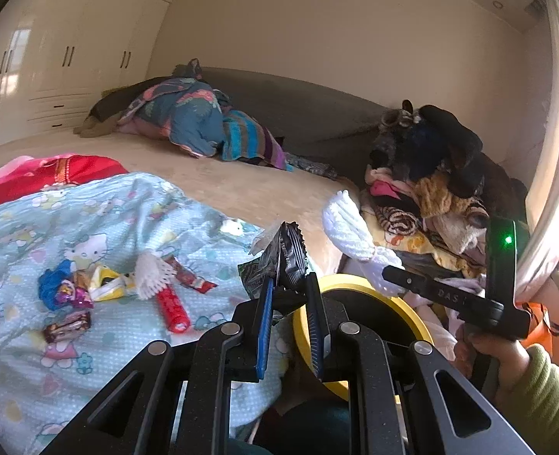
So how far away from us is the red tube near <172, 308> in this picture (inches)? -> 10.5 in
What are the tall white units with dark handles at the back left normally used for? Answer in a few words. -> Storing clothes and belongings
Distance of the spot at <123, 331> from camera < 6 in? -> no
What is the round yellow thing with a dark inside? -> It is a yellow tub or bin with a dark interior.
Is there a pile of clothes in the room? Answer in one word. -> Yes
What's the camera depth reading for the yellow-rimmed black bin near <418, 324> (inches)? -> 14.8 in
